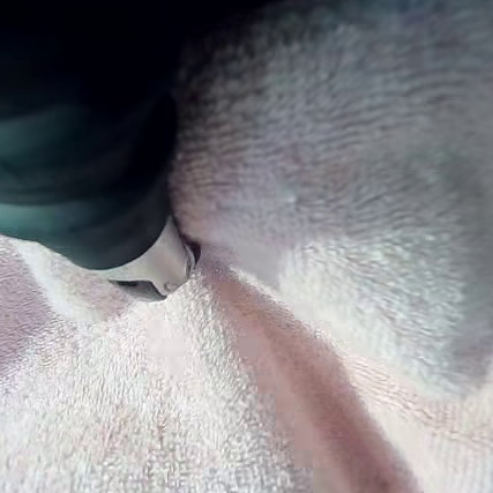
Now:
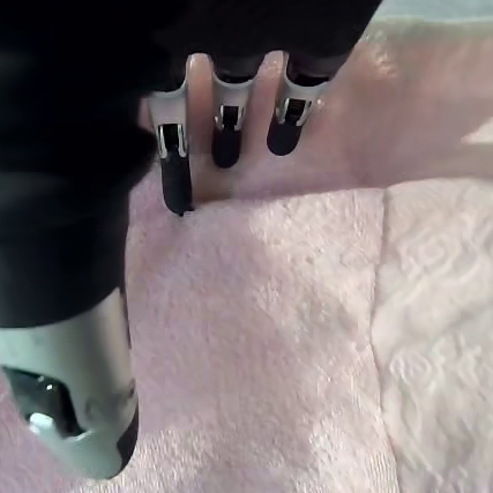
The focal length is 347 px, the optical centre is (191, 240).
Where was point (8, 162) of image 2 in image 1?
on the gripper
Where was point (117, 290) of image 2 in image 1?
on the gripper
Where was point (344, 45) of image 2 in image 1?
on the gripper
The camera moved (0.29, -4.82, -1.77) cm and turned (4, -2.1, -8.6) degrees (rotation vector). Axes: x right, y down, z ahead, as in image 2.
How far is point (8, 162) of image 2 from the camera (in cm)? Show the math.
In image 1: it moves with the camera, so can't triangulate
Depth by eye ≈ 4.4 cm
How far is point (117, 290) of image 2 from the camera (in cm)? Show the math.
In image 1: it moves with the camera, so can't triangulate
Depth by eye ≈ 6.5 cm
